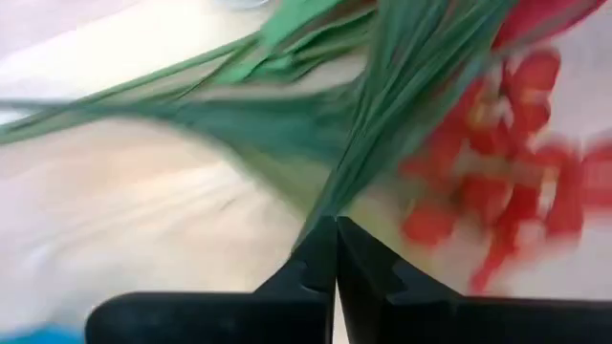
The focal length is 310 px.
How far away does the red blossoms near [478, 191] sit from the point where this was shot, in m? 0.136 m.
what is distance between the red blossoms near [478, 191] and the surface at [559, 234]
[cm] 3.8 cm.
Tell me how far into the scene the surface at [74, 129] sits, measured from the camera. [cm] 17.6 cm.
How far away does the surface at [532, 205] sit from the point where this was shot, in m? 0.132 m.
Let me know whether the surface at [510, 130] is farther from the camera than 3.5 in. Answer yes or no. Yes.
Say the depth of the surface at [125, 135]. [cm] 17.0 cm.
